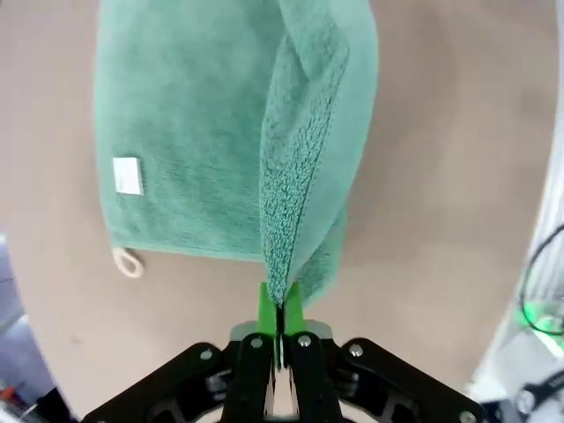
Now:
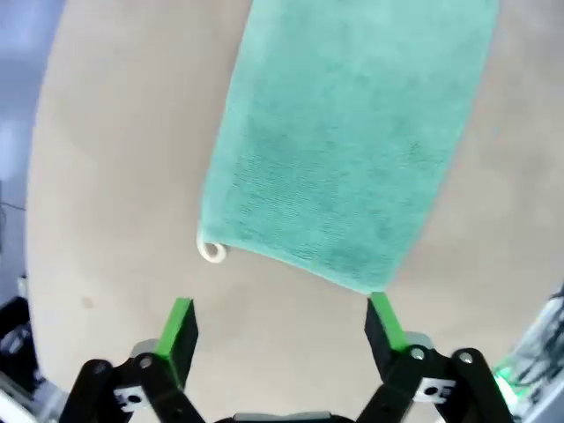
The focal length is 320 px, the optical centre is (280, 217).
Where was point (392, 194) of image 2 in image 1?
[256, 164]
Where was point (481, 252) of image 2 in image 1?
[398, 194]
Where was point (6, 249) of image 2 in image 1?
hidden
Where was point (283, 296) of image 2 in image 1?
[205, 295]
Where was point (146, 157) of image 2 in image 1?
[65, 202]
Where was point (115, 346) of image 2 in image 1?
[107, 374]
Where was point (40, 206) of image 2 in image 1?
[19, 265]
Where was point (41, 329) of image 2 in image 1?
[56, 372]
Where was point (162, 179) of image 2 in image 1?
[80, 216]
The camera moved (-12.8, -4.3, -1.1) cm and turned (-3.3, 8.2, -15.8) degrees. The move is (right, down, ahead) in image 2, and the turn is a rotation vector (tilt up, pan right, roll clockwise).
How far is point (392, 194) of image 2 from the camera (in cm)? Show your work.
Same point in image 1: (256, 164)
Lens distortion: small
Corrected for the turn = (256, 164) rotated by (3.3, -8.2, 15.8) degrees = (228, 133)
Parallax in x = 228 − 392 = -164 px
Pixels from centre = 228 − 280 = -52 px
Depth = (focal length × move right − pixels from centre × move ahead) ÷ parallax = (320 × (-12.8) − (-52) × (-1.1)) ÷ (-164) = (-4096 − 57.2) ÷ (-164) = -4153.2 ÷ (-164) = 25.3 cm
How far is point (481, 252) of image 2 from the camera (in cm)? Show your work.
Same point in image 1: (398, 194)
Lens distortion: too large to triangulate
Depth ≈ 25.9 cm
